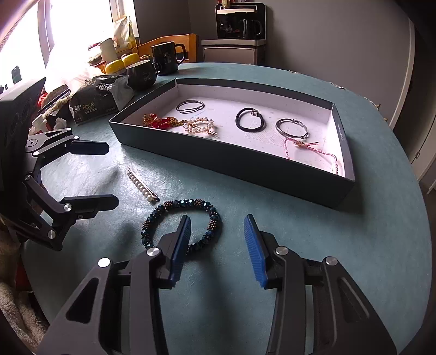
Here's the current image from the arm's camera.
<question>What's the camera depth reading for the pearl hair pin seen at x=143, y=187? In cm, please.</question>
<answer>16.3 cm</answer>
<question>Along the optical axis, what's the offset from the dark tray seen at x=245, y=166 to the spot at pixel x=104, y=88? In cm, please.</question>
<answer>12.6 cm</answer>
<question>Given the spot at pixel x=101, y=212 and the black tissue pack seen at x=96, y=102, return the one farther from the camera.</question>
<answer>the black tissue pack seen at x=96, y=102</answer>
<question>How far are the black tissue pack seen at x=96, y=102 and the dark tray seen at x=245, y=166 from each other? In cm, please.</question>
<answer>36.2 cm</answer>
